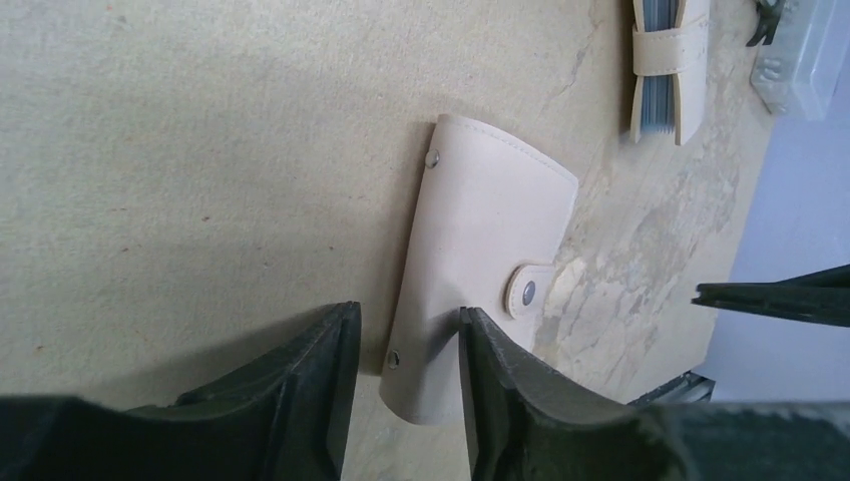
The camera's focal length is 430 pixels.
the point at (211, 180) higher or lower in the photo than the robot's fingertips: higher
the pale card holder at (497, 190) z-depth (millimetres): 153
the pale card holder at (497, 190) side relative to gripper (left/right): right
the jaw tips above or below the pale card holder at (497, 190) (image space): below
